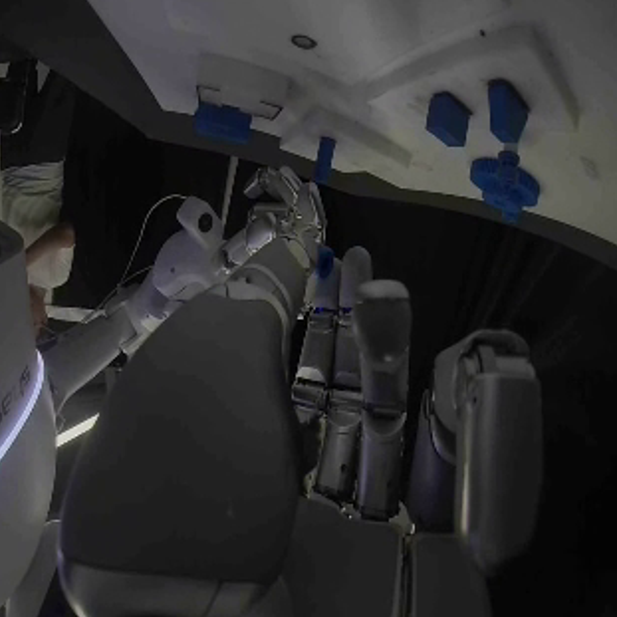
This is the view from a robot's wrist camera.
Point (229, 112) is at a depth of 0.23 m.
Point (223, 66) is at a depth of 0.15 m.
Point (427, 276) is at a depth of 1.13 m.
Point (304, 141) is at a depth of 0.28 m.
Point (393, 221) is at a depth of 1.18 m.
